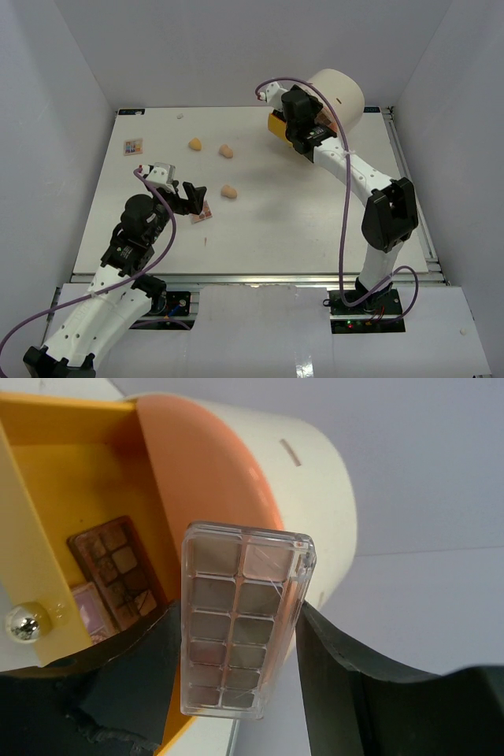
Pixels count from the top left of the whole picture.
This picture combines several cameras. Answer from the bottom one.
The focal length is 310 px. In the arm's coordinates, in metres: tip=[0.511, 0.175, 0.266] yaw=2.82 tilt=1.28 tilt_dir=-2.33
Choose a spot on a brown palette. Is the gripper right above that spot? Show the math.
Brown palette: at (118, 571)
Going straight down, the gripper lands at: (239, 606)
Gap right in the picture ~ 0.018 m, after correcting for the viewing angle (in raw pixels, the point is left of the landing spot)
Gap up in the picture ~ 0.031 m
Picture right, in the arm's axes = (cos(yaw), sin(yaw)) = (cos(2.82), sin(2.82)) = (-0.949, 0.316)
Picture up, in the arm's axes = (-sin(yaw), cos(yaw)) = (-0.316, -0.949)
Move = gap right * picture right + gap up * picture up = 0.018 * (-0.949, 0.316) + 0.031 * (-0.316, -0.949) = (-0.027, -0.024) m
Goal = tip + move = (0.511, 0.175) + (-0.027, -0.024) = (0.484, 0.151) m
Distance to move = sqrt((-0.027)**2 + (-0.024)**2) = 0.036 m
Lined up (within 0.02 m)? 0.036 >= 0.02, so no
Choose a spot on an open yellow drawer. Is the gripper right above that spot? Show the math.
Open yellow drawer: at (75, 464)
Going straight down, the gripper lands at: (239, 606)
Gap right in the picture ~ -0.023 m
Gap up in the picture ~ 0.105 m
Picture right, in the arm's axes = (cos(yaw), sin(yaw)) = (cos(2.82), sin(2.82)) = (-0.949, 0.316)
Picture up, in the arm's axes = (-sin(yaw), cos(yaw)) = (-0.316, -0.949)
Move = gap right * picture right + gap up * picture up = -0.023 * (-0.949, 0.316) + 0.105 * (-0.316, -0.949) = (-0.011, -0.107) m
Goal = tip + move = (0.511, 0.175) + (-0.011, -0.107) = (0.500, 0.068) m
Distance to move = sqrt((-0.011)**2 + (-0.107)**2) = 0.108 m
Lined up (within 0.02 m)? 0.108 >= 0.02, so no
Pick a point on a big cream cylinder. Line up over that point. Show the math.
Big cream cylinder: at (315, 481)
Going straight down, the gripper lands at: (239, 606)
Gap right in the picture ~ 0.081 m
Gap up in the picture ~ 0.095 m
Picture right, in the arm's axes = (cos(yaw), sin(yaw)) = (cos(2.82), sin(2.82)) = (-0.949, 0.316)
Picture up, in the arm's axes = (-sin(yaw), cos(yaw)) = (-0.316, -0.949)
Move = gap right * picture right + gap up * picture up = 0.081 * (-0.949, 0.316) + 0.095 * (-0.316, -0.949) = (-0.107, -0.065) m
Goal = tip + move = (0.511, 0.175) + (-0.107, -0.065) = (0.404, 0.110) m
Distance to move = sqrt((-0.107)**2 + (-0.065)**2) = 0.125 m
Lined up before moving (within 0.02 m)? 0.125 >= 0.02, so no
